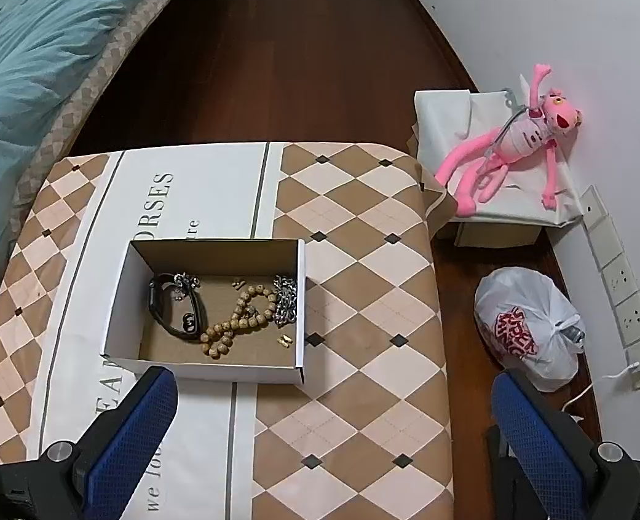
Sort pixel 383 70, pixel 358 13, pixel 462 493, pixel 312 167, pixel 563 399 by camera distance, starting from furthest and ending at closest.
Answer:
1. pixel 358 13
2. pixel 383 70
3. pixel 563 399
4. pixel 462 493
5. pixel 312 167

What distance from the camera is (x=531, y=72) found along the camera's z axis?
0.813 m

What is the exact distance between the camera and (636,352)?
0.532 m

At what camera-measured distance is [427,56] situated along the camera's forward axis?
1423mm

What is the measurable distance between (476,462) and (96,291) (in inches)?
29.98

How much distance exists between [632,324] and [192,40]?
1.929m

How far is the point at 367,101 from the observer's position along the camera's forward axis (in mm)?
1243

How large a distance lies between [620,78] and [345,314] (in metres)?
0.700

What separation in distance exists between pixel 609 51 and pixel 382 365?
2.469 ft

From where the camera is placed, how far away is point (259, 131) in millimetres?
1161

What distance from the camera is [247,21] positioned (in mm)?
1584

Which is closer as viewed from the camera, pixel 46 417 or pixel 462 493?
pixel 46 417

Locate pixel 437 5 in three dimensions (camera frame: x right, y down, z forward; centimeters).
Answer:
(51.6, -114.8, 136.9)

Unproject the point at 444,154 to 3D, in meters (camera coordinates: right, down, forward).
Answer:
(0.289, -0.246, 0.826)

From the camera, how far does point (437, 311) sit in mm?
385

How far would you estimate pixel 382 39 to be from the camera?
4.894 feet

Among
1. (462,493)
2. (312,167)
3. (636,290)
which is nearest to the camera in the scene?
(312,167)

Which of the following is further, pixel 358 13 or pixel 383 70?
pixel 358 13

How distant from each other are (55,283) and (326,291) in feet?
1.117

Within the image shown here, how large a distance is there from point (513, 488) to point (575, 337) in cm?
34.2

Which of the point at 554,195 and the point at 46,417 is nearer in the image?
the point at 46,417

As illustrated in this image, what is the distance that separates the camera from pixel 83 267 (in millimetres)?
405

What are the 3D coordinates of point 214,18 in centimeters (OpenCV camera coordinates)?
(-55.7, -125.4, 162.8)
